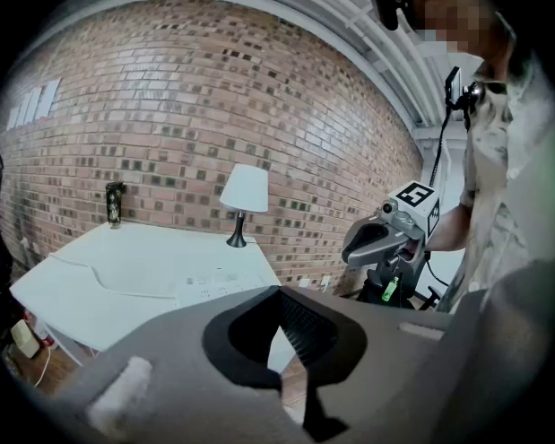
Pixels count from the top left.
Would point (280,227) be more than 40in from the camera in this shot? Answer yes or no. no
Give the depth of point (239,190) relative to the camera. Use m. around 0.501m
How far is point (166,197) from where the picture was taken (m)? around 0.532m
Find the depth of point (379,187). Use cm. around 111.2cm
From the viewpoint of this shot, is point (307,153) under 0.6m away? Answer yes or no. no
